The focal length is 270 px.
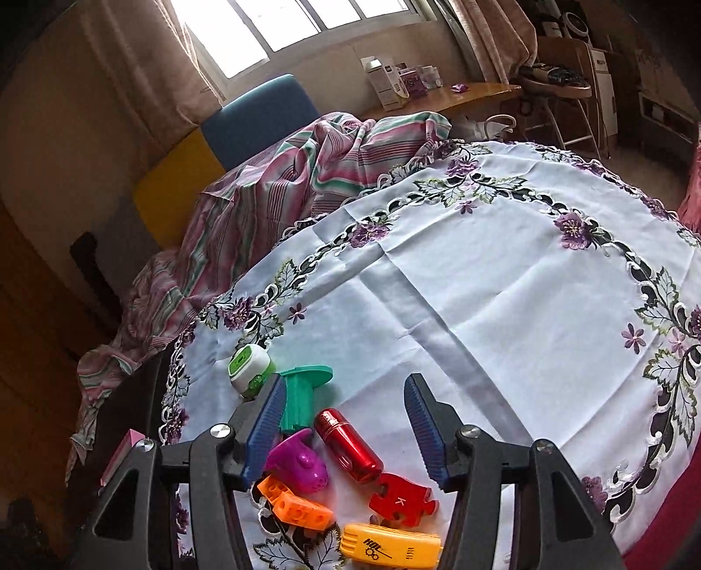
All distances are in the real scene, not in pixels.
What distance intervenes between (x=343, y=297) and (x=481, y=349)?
0.564 ft

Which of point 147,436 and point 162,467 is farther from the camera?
point 147,436

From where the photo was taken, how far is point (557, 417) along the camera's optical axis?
5.39 inches

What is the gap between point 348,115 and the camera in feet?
1.899

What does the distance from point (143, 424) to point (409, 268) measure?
1.721 feet

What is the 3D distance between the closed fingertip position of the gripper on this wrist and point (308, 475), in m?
0.109

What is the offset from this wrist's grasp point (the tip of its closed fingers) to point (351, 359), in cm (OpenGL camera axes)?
(0.6, -1.6, -13.3)

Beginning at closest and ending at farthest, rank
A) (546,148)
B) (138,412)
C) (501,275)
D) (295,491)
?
(295,491) → (501,275) → (546,148) → (138,412)

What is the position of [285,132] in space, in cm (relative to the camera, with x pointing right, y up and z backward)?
(-19.8, 58.1, -75.2)

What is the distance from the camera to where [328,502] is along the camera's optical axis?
17.7cm

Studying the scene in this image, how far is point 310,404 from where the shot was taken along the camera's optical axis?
0.230m

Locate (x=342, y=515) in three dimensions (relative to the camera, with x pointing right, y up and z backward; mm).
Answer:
(-1, -164, -165)

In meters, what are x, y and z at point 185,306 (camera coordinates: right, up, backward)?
(-0.416, -0.001, -0.616)

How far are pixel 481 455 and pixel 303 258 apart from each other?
0.388 meters

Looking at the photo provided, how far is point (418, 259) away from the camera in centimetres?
30.4

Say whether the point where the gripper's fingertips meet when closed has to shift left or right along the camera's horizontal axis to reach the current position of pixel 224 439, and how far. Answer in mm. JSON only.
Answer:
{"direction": "left", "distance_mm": 38}

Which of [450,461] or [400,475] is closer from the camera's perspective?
[450,461]

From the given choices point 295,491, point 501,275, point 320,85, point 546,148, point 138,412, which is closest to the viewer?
point 295,491

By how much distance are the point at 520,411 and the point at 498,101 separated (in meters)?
0.963

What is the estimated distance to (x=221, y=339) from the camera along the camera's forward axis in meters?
0.382

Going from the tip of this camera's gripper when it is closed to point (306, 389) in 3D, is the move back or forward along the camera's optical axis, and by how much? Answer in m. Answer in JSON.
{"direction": "forward", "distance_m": 0.108}

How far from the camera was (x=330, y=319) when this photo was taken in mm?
311

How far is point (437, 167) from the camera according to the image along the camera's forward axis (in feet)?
1.357

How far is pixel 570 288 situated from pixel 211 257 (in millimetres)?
725

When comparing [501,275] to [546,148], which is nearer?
[501,275]

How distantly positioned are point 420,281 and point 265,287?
244mm

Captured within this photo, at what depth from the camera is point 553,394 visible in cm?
14.9
